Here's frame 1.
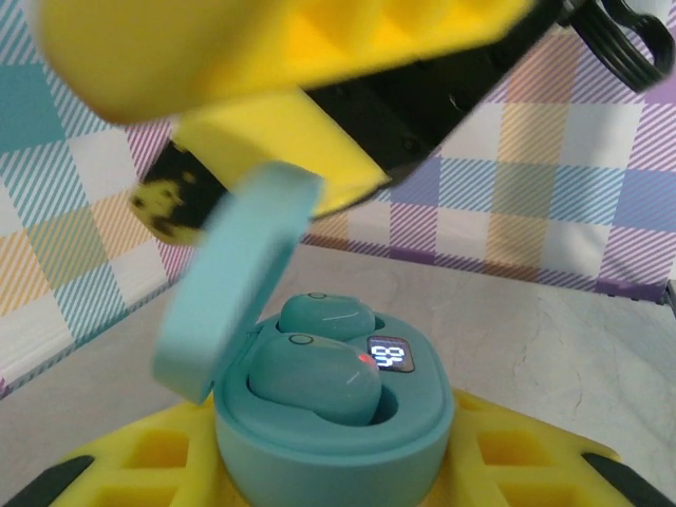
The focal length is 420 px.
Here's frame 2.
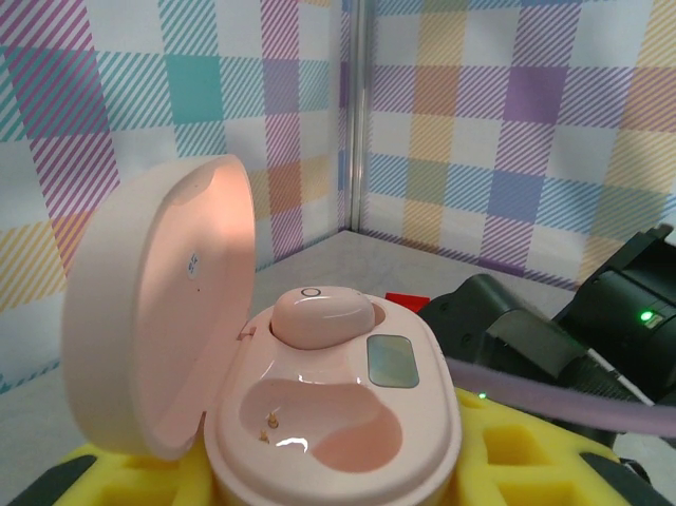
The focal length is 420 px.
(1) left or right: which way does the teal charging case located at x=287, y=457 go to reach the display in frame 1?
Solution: right
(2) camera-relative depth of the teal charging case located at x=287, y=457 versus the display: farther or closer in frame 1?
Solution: closer
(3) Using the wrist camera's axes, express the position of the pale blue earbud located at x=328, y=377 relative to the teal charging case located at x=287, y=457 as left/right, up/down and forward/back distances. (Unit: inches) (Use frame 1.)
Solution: 0.2 inches to the right, 0.3 inches up and 0.4 inches forward
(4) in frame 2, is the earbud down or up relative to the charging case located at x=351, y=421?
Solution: up
